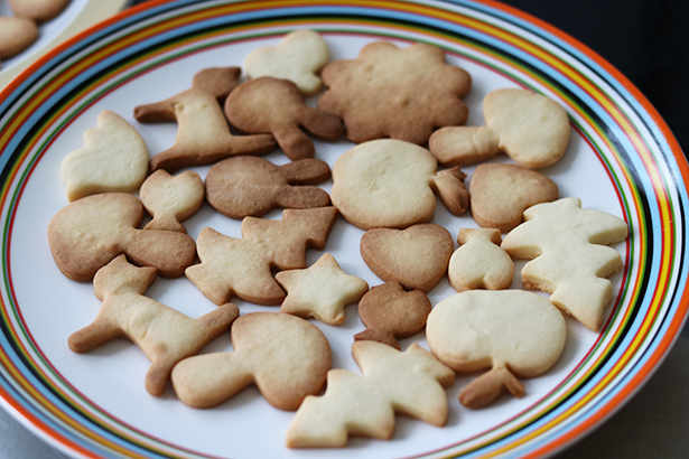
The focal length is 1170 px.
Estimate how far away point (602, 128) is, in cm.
51.0
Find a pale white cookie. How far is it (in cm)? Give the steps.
Location: (372, 396)
Opposite edges: (287, 432), (446, 367)
Apparent span = sqrt((446 - 287)**2 + (432 - 367)**2) = 172 px
Real span ~ 6.1 cm
Depth = focal length * real span / apparent span = 1170 * 6.1 / 172 = 41.5 cm
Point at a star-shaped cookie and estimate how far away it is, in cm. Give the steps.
Location: (320, 290)
Opposite edges: (285, 289), (368, 290)
Apparent span = sqrt((368 - 285)**2 + (290 - 289)**2) = 83 px
Real span ~ 3.2 cm
Depth = focal length * real span / apparent span = 1170 * 3.2 / 83 = 45.1 cm
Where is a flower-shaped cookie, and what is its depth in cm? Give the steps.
Location: (396, 92)
Opposite edges: (323, 94), (467, 91)
Apparent span = sqrt((467 - 323)**2 + (94 - 91)**2) = 144 px
Real span ~ 6.5 cm
Depth = focal length * real span / apparent span = 1170 * 6.5 / 144 = 52.8 cm
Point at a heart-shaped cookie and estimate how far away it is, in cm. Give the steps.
Location: (409, 254)
Opposite edges: (361, 251), (449, 256)
Apparent span = sqrt((449 - 361)**2 + (256 - 251)**2) = 88 px
Real span ~ 3.5 cm
Depth = focal length * real span / apparent span = 1170 * 3.5 / 88 = 46.5 cm
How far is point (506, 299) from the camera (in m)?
0.437
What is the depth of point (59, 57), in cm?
52.8
